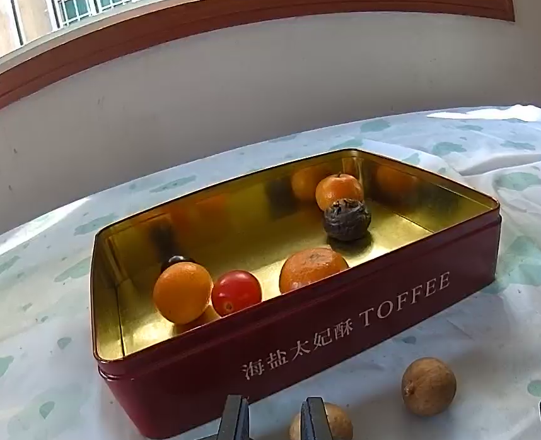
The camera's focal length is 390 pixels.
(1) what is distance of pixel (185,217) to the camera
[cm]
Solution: 31.1cm
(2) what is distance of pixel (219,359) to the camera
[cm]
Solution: 15.2cm
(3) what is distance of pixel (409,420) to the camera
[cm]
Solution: 14.1cm
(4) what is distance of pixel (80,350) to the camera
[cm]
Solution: 23.0cm
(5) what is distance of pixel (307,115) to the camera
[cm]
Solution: 75.2cm
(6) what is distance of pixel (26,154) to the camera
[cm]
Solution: 63.5cm
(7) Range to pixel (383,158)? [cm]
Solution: 31.0cm
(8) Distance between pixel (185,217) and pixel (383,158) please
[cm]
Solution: 16.8cm
